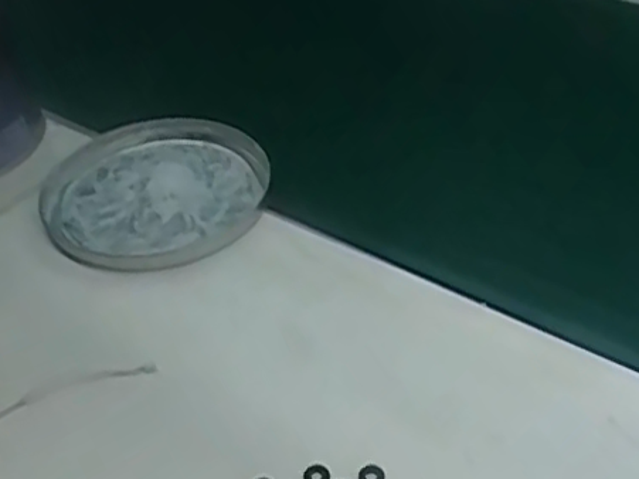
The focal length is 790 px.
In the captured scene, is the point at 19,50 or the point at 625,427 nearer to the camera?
the point at 625,427

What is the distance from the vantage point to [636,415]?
1.109 feet

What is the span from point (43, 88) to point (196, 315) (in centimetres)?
21.5

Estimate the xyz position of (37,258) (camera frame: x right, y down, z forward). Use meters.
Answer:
(-0.148, 0.010, 0.426)

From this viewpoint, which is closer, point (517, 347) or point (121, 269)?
point (517, 347)

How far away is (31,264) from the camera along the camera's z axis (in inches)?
16.74

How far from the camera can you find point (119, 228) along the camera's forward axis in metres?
0.46

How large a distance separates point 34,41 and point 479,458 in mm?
312

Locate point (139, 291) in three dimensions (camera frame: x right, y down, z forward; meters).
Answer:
(-0.092, 0.026, 0.411)

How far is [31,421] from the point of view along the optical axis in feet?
1.17

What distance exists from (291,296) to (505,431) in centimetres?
12.5

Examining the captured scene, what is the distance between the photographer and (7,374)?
37.4 centimetres

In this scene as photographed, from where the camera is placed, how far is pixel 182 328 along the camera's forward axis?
0.39 metres

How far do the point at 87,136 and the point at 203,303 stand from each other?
172mm

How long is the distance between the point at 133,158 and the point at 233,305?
0.16 m

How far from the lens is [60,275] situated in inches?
16.63

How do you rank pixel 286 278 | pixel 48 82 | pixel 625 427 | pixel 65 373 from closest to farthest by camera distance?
pixel 625 427 → pixel 65 373 → pixel 286 278 → pixel 48 82

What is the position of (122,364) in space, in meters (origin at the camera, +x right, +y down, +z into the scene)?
(-0.091, 0.058, 0.373)

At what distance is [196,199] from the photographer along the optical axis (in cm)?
47.0

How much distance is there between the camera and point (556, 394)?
0.35 metres

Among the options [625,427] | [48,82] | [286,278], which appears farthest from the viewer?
[48,82]
